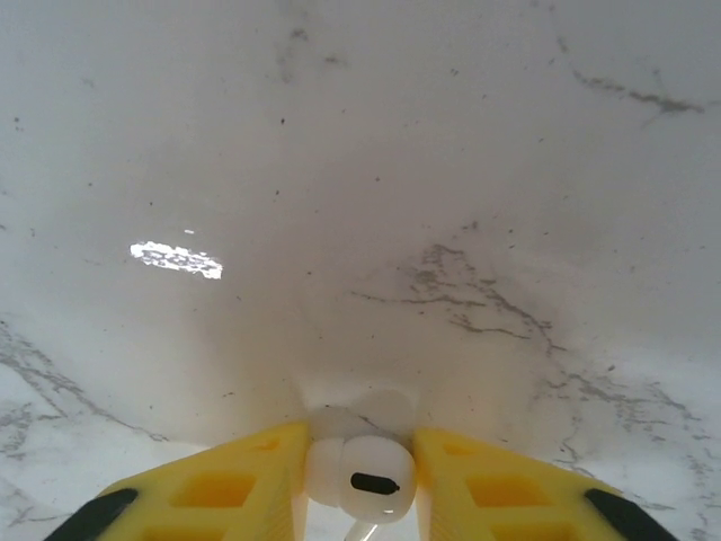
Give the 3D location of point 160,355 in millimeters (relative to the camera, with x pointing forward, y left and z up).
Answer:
(83, 37, -15)

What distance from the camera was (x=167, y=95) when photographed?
0.203ft

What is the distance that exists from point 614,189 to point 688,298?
0.025 metres

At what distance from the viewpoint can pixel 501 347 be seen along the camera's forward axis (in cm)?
8.0

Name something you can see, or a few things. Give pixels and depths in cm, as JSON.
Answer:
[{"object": "white earbud", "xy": [363, 479], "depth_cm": 8.0}]

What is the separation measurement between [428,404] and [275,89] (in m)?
0.062

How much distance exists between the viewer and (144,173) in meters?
0.067

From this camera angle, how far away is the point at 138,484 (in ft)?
0.214

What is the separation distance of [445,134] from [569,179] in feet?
0.066

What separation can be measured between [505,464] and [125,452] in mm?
78

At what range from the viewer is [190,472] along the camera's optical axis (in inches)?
2.73

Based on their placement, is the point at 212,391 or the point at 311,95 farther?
the point at 212,391

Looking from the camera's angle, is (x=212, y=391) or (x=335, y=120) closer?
(x=335, y=120)

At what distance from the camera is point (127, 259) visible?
0.243 ft

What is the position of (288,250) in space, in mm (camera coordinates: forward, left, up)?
(72, 12, 4)

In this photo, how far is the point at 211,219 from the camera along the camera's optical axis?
2.76 inches

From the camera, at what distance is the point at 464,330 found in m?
0.079
